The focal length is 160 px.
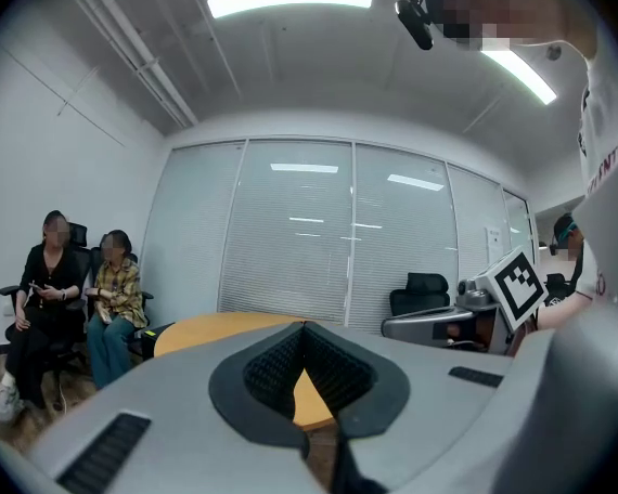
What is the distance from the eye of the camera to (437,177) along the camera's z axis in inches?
55.73

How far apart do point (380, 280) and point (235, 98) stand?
2.82m

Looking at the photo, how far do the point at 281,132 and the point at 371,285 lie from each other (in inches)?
68.65

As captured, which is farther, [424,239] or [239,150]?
[239,150]

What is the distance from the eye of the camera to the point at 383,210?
136.0cm

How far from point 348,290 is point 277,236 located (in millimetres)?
732

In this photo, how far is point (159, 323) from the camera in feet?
4.11

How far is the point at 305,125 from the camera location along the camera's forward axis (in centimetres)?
151.9

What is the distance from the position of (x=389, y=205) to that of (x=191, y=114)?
2.54 metres

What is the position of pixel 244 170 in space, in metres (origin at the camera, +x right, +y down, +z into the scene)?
(-0.631, -0.752, 1.446)

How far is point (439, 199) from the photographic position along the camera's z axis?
1376 mm

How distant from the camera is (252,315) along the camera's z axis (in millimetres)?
1096

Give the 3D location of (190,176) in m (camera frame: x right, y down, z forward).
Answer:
(-1.302, -0.781, 1.462)

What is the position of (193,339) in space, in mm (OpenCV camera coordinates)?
(-502, 412, 570)

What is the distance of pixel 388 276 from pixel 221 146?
2.14m

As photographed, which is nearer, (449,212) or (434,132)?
(449,212)

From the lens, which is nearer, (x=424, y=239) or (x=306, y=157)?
(x=424, y=239)

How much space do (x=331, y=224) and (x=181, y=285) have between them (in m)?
1.51

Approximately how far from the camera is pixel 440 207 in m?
1.36

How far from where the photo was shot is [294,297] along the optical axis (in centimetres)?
126.9

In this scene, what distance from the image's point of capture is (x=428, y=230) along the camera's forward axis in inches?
52.44
